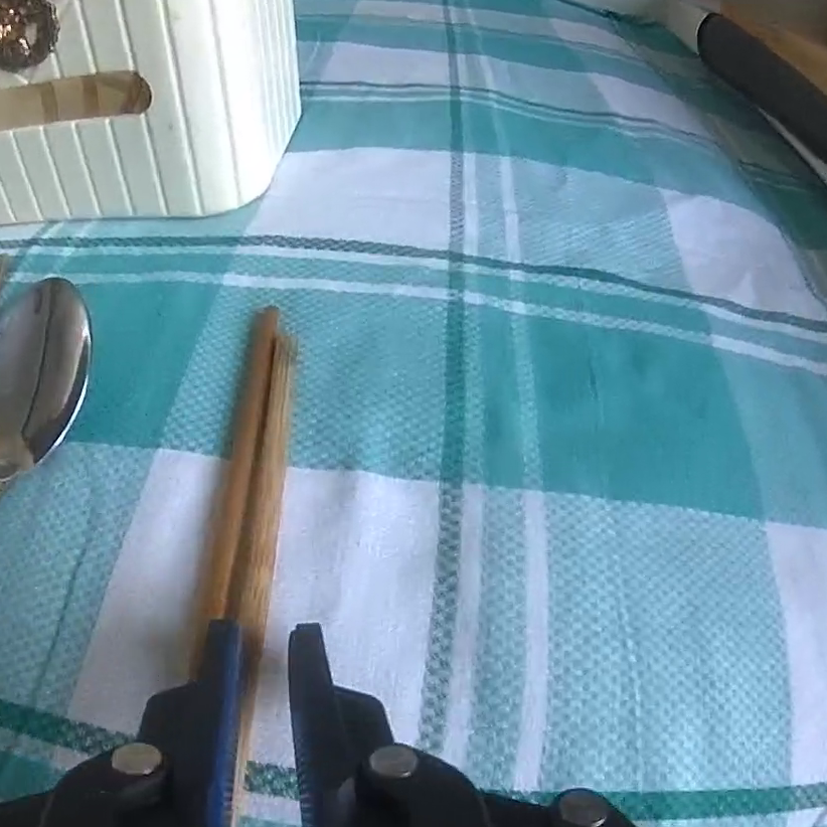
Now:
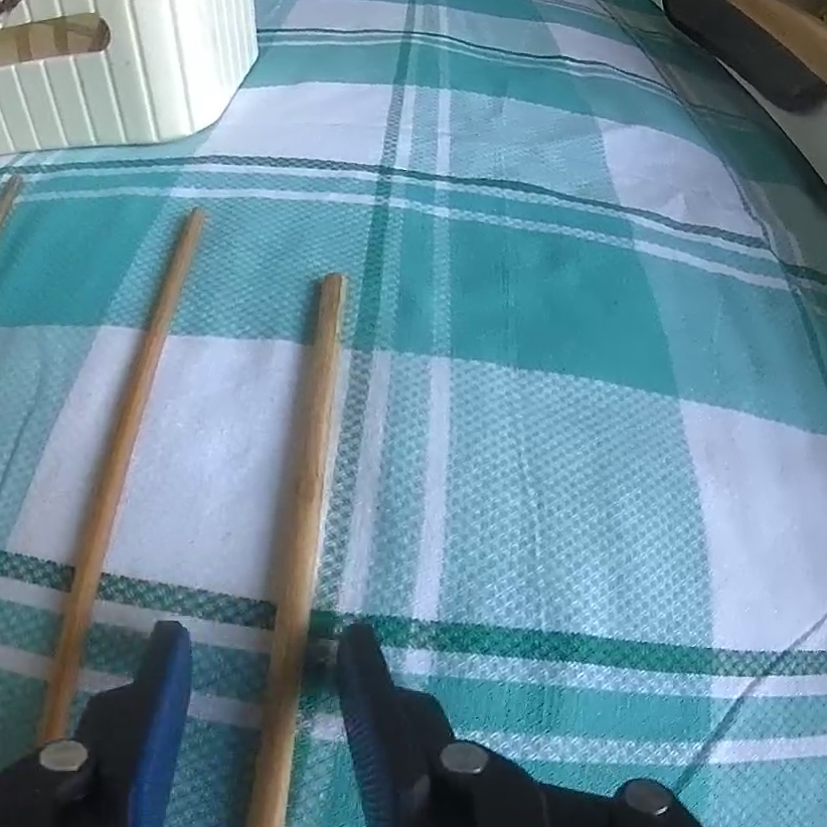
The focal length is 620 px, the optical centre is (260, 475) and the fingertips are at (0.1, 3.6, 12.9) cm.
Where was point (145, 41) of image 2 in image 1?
[190, 103]
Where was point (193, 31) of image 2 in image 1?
[242, 91]
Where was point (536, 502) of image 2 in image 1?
[635, 656]
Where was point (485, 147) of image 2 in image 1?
[555, 228]
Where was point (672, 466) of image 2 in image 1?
[761, 599]
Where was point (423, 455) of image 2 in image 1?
[523, 610]
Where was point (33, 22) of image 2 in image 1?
[63, 78]
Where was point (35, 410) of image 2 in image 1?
[89, 550]
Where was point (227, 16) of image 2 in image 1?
[275, 72]
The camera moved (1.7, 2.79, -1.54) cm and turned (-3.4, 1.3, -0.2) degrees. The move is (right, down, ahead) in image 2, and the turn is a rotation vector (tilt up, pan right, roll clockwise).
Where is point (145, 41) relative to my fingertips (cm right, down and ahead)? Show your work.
Same point in image 1: (190, 103)
Lens distortion: too large to triangulate
Depth ≈ 19.5 cm
Right of the camera ≈ -4.5 cm
Down from the camera ≈ -16.9 cm
Offset = (right, down, depth) − fingertips = (-4.5, -16.9, 19.5) − (0.1, 3.6, 12.9) = (-4.6, -20.5, 6.6) cm
If I closed now, would that point be between the fingertips? no
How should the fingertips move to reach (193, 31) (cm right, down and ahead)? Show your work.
Same point in image 1: (242, 91)
Lens distortion: too large to triangulate
Depth ≈ 20.2 cm
Right of the camera ≈ -2.7 cm
Down from the camera ≈ -17.9 cm
Offset = (right, down, depth) − fingertips = (-2.7, -17.9, 20.2) − (0.1, 3.6, 12.9) = (-2.8, -21.5, 7.3) cm
If I closed now, would that point be between the fingertips? no
